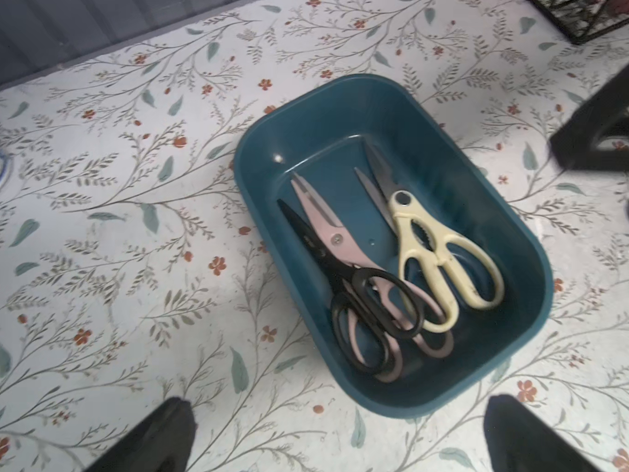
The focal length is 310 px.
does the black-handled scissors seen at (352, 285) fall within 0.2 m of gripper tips Yep
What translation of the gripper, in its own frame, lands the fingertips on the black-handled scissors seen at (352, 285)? Right by 0.014 m; down by 0.059 m; forward by 0.144 m
